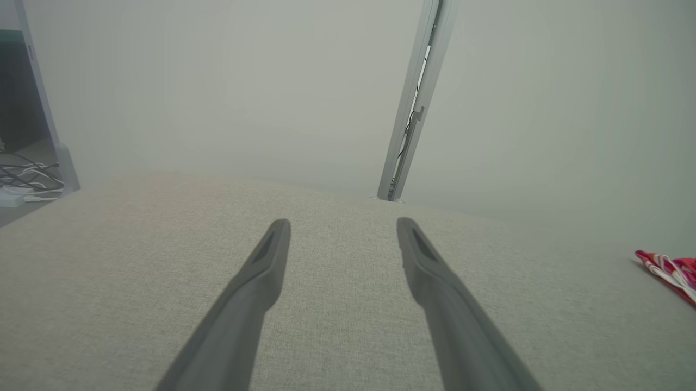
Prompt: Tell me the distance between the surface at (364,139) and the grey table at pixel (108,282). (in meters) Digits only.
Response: 0.596

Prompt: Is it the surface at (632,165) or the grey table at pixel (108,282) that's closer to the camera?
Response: grey table at pixel (108,282)

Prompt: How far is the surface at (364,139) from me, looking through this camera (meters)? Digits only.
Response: 0.706

